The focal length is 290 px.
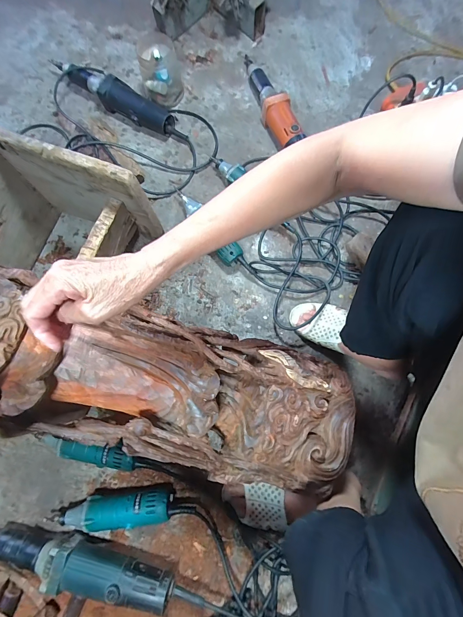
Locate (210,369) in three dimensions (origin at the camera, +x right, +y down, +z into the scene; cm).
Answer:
(-3.0, 8.5, 40.4)

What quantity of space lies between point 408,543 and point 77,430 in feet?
1.17

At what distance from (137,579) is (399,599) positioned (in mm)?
471

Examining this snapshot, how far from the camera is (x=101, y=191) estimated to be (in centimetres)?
52.7

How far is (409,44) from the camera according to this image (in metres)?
0.79

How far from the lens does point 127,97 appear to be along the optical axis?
2.385ft

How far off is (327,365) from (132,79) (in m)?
0.92

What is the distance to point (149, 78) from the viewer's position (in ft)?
2.35

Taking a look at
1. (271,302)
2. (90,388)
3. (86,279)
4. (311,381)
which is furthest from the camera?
(271,302)

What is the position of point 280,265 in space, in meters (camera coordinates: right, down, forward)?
(0.113, -0.099, 0.676)

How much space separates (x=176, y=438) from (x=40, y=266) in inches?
22.31

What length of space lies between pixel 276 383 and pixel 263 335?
0.769 ft

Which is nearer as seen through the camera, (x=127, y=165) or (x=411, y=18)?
(x=127, y=165)

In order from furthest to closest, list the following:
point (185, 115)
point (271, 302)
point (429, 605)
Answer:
point (185, 115)
point (271, 302)
point (429, 605)

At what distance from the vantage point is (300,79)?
0.79 metres

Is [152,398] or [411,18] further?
[411,18]

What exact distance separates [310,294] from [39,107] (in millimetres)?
899

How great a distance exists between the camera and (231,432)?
424 millimetres

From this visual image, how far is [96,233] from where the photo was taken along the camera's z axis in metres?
0.51

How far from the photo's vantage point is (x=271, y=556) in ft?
1.73

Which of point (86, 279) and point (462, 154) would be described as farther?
point (86, 279)

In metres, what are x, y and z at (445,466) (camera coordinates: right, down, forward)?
(0.173, 0.128, 0.235)

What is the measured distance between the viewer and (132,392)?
0.39 metres
